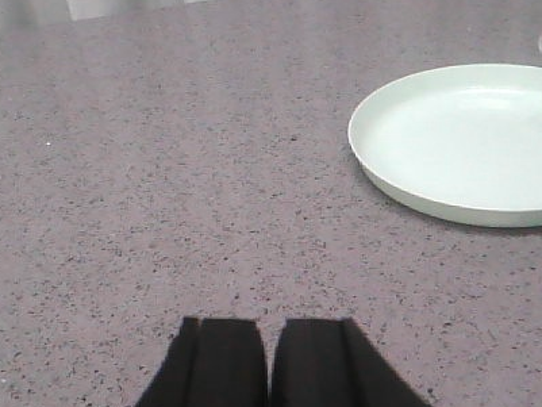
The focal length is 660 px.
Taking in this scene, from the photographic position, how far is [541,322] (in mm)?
319

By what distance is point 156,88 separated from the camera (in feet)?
1.918

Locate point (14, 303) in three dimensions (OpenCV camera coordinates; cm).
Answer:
(-14.3, 5.6, 37.0)

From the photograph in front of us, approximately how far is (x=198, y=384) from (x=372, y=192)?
33.7cm

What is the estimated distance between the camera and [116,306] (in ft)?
1.180

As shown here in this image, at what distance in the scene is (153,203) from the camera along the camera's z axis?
1.434 ft

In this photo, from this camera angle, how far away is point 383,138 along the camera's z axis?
1.518ft

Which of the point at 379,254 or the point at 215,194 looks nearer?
the point at 379,254

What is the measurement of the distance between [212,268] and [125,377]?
84mm

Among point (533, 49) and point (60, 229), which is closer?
point (60, 229)

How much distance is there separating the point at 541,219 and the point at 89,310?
25.1cm

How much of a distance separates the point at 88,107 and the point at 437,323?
0.367 meters

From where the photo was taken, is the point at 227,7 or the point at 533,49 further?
the point at 227,7

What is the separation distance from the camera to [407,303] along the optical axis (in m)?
0.339

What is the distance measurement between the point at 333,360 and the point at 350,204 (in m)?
0.314

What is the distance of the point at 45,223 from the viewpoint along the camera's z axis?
431 mm

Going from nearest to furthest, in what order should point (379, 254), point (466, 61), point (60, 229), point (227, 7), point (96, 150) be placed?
point (379, 254) < point (60, 229) < point (96, 150) < point (466, 61) < point (227, 7)

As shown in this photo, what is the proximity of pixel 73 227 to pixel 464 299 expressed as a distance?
0.796 ft

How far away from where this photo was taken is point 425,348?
31.4 cm

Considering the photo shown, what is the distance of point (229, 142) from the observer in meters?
0.493

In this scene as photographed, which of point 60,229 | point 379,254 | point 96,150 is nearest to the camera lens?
point 379,254

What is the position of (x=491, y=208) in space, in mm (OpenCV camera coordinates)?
(120, 3, 363)

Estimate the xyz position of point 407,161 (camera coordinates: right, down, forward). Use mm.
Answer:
(90, -28, 439)
